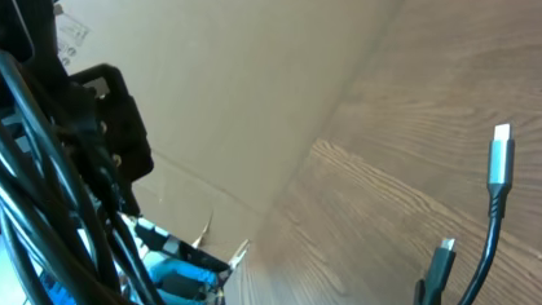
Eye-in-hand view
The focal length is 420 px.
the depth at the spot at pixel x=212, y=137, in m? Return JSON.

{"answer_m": 0.949}

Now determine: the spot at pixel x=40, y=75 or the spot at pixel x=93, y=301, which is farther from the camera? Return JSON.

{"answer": "spot at pixel x=40, y=75"}

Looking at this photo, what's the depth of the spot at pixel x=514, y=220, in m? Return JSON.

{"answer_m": 0.378}

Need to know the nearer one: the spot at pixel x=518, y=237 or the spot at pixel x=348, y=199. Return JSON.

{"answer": "spot at pixel x=518, y=237"}

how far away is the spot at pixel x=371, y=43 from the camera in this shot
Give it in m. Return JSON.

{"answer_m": 0.970}

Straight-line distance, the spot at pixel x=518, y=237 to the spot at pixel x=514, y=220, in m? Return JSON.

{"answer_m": 0.018}

